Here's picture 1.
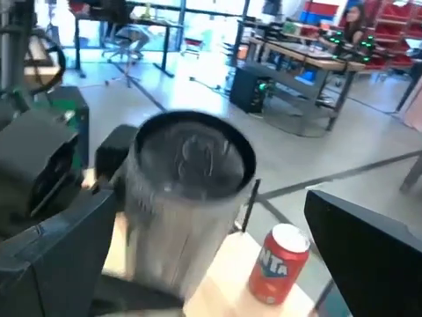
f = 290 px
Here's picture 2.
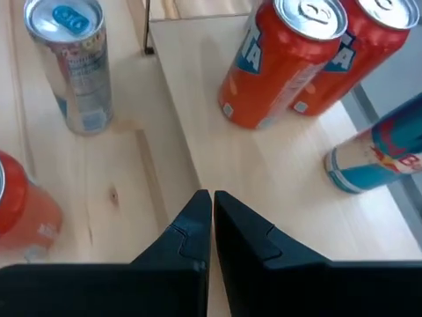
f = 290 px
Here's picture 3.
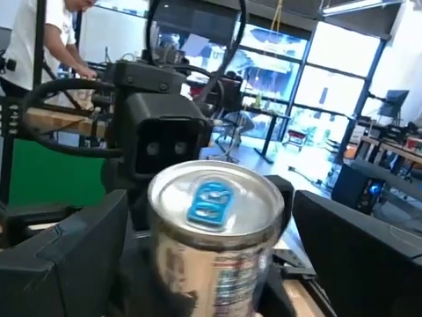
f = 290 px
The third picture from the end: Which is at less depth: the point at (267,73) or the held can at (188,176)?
The held can at (188,176)
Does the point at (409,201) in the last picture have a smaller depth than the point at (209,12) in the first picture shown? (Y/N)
Y
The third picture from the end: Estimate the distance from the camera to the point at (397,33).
4.40 m
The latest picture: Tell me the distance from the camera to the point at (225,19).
4.49 m
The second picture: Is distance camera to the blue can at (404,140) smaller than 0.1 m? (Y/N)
N
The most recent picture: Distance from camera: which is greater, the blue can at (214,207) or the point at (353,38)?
The point at (353,38)
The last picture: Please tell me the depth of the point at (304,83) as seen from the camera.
4.97 m
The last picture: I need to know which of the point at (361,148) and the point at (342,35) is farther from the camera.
The point at (342,35)
